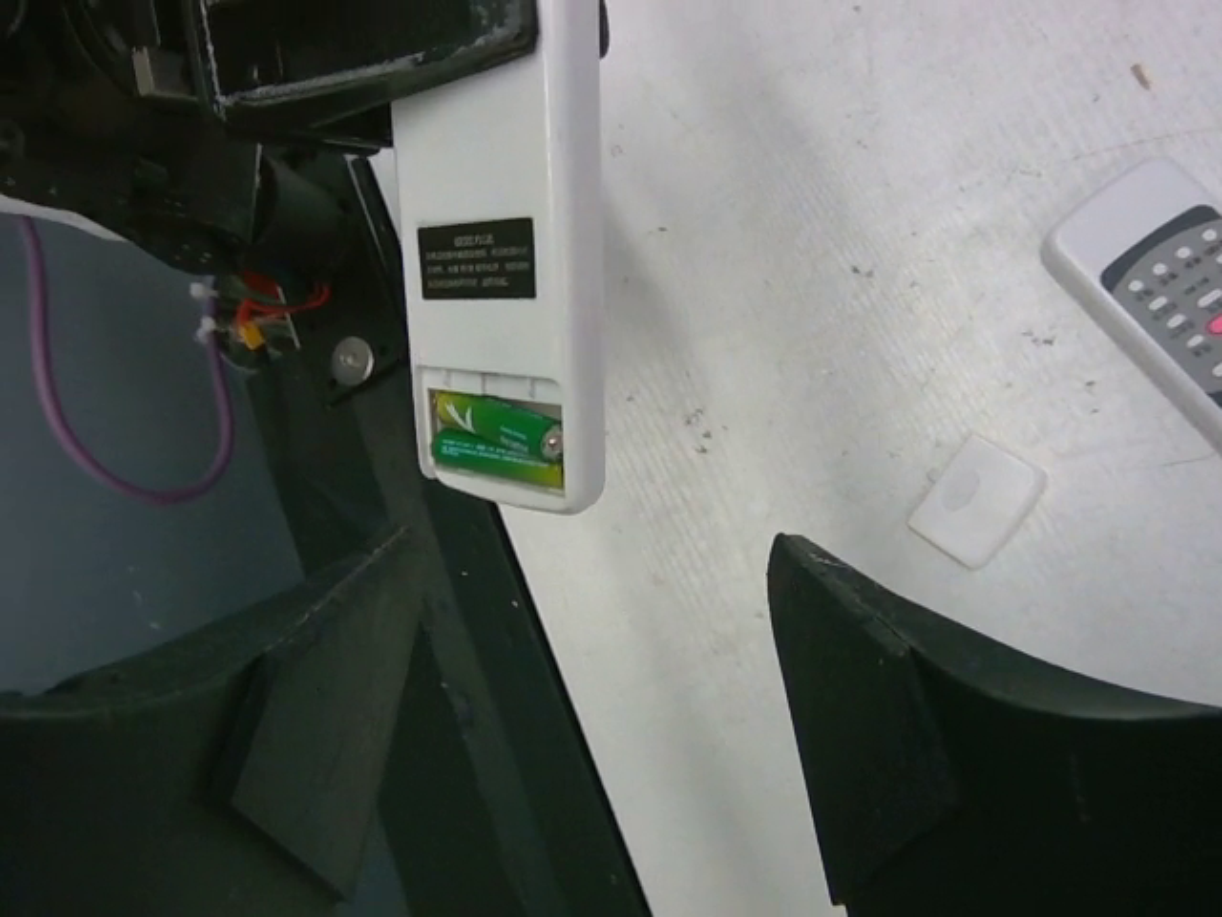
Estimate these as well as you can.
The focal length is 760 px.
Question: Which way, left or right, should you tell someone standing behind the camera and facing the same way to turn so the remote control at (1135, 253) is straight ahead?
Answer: Right.

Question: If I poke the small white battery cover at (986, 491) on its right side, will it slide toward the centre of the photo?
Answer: Yes.

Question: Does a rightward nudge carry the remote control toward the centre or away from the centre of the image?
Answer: Away from the centre.

